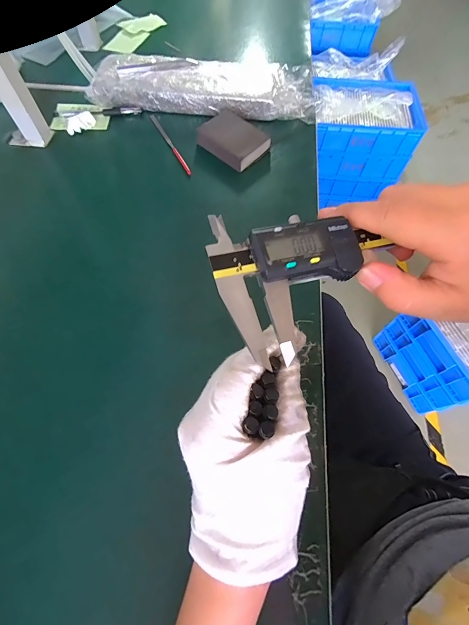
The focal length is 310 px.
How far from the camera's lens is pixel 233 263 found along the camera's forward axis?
164mm

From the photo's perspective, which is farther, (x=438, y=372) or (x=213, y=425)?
(x=438, y=372)

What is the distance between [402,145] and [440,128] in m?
0.85

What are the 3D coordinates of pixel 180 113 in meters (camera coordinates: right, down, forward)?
(-0.090, -0.333, 0.525)

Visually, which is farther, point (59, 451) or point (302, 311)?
point (59, 451)

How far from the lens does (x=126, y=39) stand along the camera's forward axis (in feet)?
2.07

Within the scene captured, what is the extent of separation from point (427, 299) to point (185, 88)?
51.0 cm

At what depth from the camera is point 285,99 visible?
0.50 metres

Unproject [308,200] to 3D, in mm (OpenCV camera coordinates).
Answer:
(105, -159, 447)

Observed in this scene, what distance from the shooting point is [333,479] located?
35.9cm

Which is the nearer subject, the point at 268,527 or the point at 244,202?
the point at 268,527

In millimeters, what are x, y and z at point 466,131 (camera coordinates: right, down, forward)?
(1116, -872, 1506)

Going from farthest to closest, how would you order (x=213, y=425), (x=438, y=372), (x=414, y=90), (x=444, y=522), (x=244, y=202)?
(x=414, y=90), (x=438, y=372), (x=244, y=202), (x=444, y=522), (x=213, y=425)

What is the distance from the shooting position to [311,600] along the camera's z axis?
0.840 feet

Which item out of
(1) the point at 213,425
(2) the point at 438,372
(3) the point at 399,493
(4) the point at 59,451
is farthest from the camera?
(2) the point at 438,372

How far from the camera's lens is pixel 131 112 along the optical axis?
0.53 metres

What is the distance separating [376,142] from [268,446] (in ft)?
3.96

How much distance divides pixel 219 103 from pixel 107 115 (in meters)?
0.19

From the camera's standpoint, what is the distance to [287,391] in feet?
0.56

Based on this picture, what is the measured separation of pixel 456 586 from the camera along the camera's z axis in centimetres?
20.1

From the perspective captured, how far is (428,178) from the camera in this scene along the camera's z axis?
5.326 feet

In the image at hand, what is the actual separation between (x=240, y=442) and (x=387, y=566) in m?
0.25

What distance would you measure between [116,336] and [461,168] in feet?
5.87
